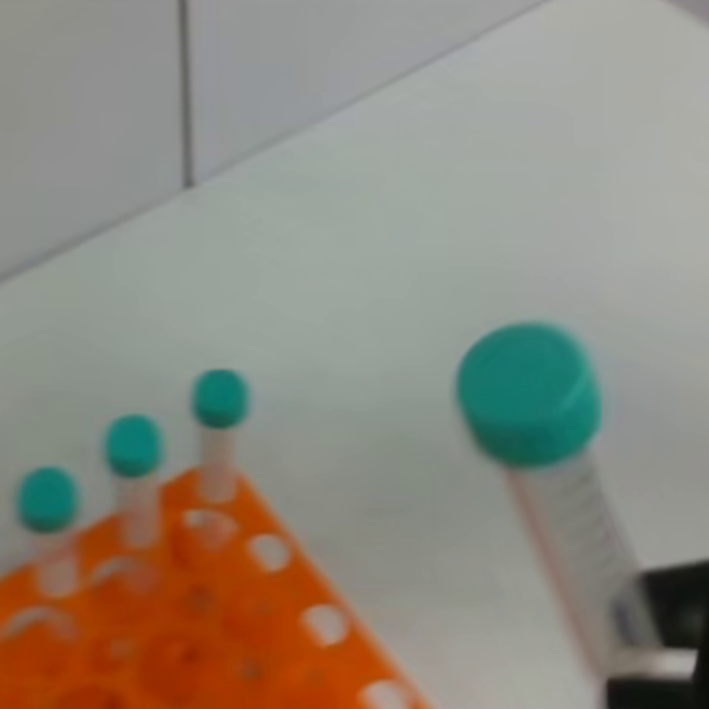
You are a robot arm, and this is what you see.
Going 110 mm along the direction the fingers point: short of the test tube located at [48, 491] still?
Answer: yes
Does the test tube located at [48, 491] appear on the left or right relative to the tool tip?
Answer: left
